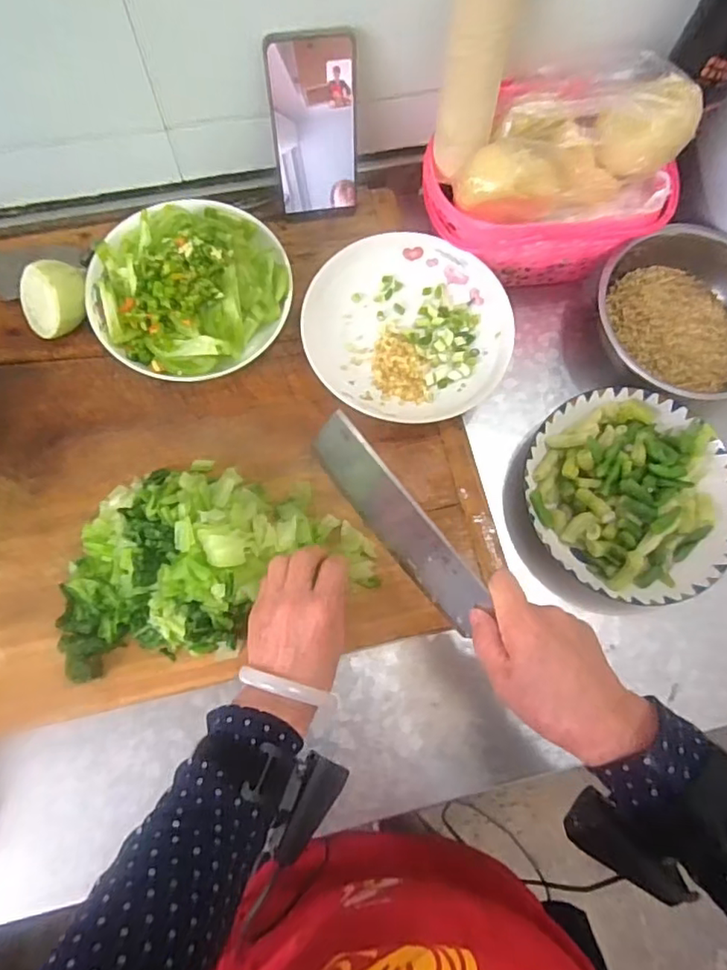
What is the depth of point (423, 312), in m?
0.543
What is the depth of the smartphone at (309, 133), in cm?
53.2
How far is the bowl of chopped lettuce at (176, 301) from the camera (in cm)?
53.6
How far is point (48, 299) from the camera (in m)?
0.507
